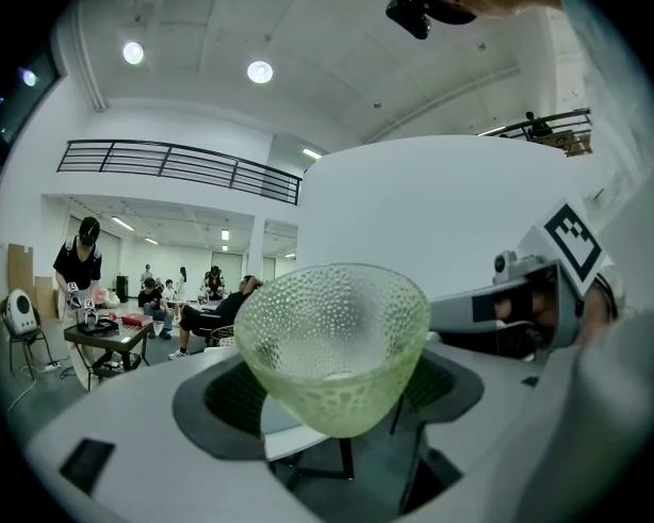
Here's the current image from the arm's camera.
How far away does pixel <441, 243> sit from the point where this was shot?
1.19 meters
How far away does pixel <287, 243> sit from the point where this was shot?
5.84 meters
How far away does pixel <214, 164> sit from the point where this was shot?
2.70 meters
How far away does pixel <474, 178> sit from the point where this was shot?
0.95 meters
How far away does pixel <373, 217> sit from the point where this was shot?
1.84 meters
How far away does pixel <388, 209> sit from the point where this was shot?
1.67 meters
